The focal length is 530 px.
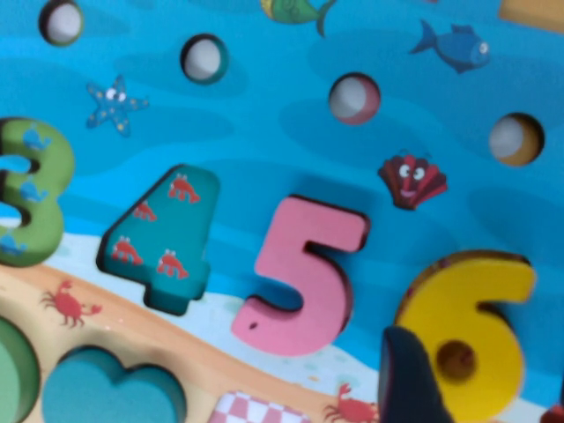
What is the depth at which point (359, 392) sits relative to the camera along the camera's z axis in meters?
0.14

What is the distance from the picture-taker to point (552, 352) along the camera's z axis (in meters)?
0.13

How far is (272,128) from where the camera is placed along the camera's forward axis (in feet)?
0.44

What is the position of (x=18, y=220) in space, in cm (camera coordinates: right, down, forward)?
(-6.9, 0.1, 14.5)

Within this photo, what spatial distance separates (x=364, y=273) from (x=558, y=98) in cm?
6.2

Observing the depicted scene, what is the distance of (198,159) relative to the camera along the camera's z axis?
13.7 centimetres

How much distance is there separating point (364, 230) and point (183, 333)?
2.14 inches

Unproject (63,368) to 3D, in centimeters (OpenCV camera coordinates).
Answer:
(-5.4, 3.9, 13.7)

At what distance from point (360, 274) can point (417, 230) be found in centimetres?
1.8

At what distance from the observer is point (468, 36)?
12.8cm

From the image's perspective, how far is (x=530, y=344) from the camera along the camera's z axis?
0.13 m

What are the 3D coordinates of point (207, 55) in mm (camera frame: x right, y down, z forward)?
(-17, -41, 136)

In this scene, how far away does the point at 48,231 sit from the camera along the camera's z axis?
0.14m

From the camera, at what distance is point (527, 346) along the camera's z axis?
0.13 metres

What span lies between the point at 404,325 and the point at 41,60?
11.5 centimetres

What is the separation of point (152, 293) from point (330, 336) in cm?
4.8

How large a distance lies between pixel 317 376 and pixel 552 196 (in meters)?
0.07

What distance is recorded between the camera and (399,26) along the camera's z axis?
129 millimetres
